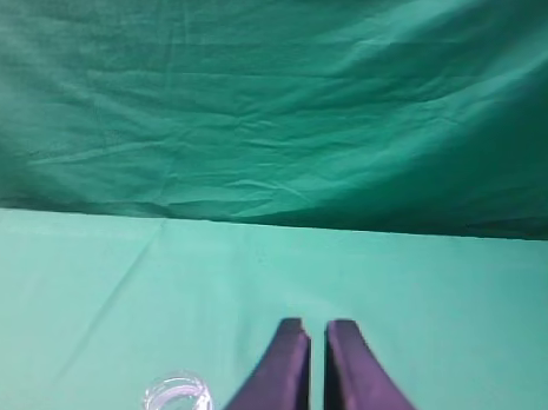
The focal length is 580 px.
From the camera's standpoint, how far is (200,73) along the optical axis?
646mm

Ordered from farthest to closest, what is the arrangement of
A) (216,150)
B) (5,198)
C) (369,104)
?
(5,198), (216,150), (369,104)

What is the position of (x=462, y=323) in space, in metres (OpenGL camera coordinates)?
(0.173, -0.108, -0.523)

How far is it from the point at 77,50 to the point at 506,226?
0.527 meters

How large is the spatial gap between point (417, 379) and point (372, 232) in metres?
0.210

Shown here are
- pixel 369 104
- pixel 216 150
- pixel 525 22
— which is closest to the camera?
pixel 525 22

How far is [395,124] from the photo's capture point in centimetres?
61.2

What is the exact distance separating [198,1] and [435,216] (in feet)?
1.159

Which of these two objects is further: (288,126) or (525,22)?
(288,126)

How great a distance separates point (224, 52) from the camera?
0.625 metres

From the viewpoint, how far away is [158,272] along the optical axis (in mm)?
635

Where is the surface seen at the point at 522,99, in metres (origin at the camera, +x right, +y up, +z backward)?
(0.248, 0.105, -0.561)

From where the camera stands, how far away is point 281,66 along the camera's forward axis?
2.019ft

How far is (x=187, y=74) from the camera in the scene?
65.1 centimetres

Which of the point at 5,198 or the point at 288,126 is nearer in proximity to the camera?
the point at 288,126

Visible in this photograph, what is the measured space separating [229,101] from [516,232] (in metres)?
0.362

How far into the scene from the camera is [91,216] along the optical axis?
74.9 centimetres

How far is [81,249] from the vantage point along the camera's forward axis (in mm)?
687

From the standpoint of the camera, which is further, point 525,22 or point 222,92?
point 222,92

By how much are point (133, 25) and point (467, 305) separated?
1.481 ft

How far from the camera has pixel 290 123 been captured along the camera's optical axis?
25.51 inches

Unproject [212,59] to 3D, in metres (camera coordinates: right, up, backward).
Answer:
(-0.066, 0.159, -0.633)

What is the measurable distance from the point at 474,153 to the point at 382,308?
0.650ft
